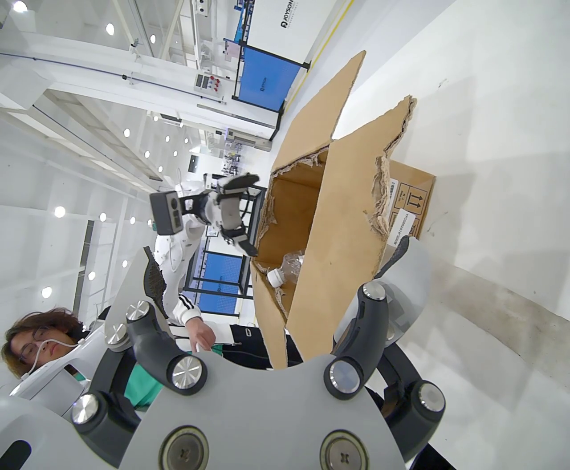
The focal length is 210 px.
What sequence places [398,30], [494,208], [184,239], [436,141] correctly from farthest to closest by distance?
1. [398,30]
2. [184,239]
3. [436,141]
4. [494,208]

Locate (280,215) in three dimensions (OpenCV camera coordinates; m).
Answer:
(0.024, -0.034, 0.525)

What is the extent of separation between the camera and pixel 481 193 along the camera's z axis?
22.1cm

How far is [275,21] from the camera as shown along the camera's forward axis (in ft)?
8.825

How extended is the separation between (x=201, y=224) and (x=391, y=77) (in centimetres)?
50.3

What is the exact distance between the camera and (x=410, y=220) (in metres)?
0.283

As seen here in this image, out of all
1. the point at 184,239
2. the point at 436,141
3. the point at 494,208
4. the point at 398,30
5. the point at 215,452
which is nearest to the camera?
the point at 215,452

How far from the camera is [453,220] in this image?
0.248m

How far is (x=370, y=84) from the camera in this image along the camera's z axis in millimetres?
462

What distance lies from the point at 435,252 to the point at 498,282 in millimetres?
78

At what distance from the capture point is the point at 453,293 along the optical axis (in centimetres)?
23.4

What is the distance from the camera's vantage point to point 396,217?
27.7 cm

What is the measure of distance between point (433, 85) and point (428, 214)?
0.204 metres

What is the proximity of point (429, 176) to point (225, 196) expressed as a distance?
1.019 feet

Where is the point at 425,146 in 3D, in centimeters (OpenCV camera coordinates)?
(23.5, -12.6, 30.8)

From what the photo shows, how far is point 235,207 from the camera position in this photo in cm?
39.5

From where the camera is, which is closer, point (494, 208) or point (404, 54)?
point (494, 208)

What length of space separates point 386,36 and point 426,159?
6.424 ft

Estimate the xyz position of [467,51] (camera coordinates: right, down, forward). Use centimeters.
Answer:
(26.8, -24.1, 25.1)

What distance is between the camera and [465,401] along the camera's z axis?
19.9cm

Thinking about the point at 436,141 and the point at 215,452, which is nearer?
the point at 215,452

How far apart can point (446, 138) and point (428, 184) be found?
6.8cm

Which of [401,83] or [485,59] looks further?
[401,83]
